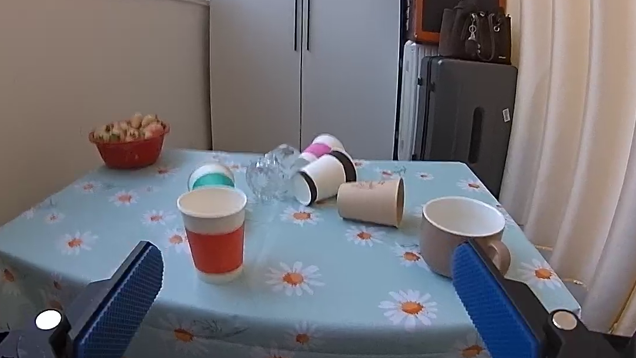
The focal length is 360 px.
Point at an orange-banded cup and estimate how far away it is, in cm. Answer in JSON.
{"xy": [213, 210], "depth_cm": 36.4}
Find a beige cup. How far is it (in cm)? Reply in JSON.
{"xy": [438, 237], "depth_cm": 36.5}
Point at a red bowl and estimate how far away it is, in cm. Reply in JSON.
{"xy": [134, 154], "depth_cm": 68.2}
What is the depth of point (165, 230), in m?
0.479
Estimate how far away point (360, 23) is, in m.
1.765
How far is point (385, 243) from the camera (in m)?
0.461
